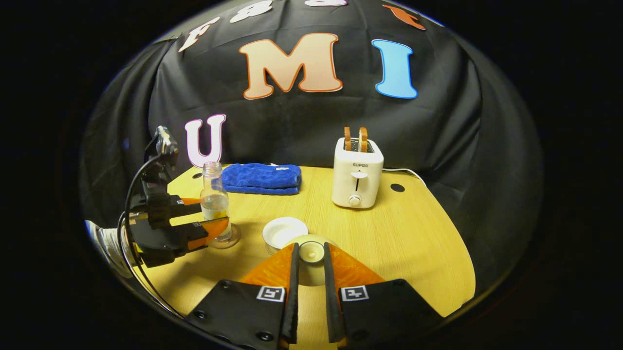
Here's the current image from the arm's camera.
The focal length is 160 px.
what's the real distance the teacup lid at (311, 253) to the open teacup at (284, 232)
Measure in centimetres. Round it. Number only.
18
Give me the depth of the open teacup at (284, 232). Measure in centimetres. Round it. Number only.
29
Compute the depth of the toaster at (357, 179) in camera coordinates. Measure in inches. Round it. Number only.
15
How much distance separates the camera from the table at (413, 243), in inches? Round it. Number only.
11
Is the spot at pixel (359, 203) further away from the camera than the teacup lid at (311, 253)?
Yes.
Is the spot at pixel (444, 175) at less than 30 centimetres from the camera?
No.
